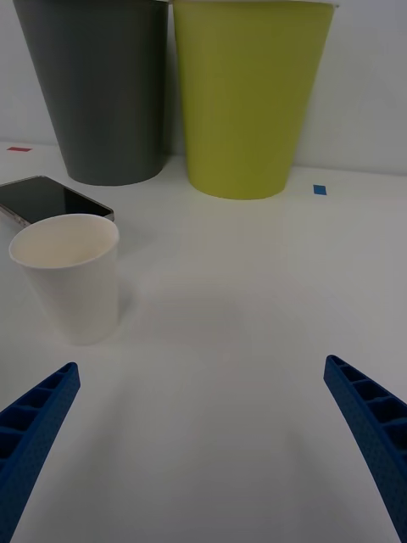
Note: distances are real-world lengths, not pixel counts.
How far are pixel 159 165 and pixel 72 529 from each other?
495 mm

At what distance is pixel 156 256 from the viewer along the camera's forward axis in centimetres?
36.1

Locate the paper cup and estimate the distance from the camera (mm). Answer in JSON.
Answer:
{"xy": [70, 275], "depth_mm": 209}

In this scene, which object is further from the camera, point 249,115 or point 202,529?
point 249,115

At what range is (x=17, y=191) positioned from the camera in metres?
0.398

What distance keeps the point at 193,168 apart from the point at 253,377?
13.56 inches

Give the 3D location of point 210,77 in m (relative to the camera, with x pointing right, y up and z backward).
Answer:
(0.010, 0.229, -0.389)

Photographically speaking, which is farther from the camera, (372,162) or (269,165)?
(372,162)

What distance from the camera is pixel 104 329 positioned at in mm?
261

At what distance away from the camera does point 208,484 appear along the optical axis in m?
0.185

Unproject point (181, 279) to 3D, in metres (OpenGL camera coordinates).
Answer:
(-0.021, -0.007, -0.330)

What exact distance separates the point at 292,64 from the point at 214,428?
1.267 feet

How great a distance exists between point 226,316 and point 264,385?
7.3cm

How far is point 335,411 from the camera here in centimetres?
22.1

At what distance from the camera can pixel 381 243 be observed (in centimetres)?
39.6

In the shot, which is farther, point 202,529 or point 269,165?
point 269,165

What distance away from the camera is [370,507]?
17.8 cm

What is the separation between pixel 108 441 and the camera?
0.662 feet
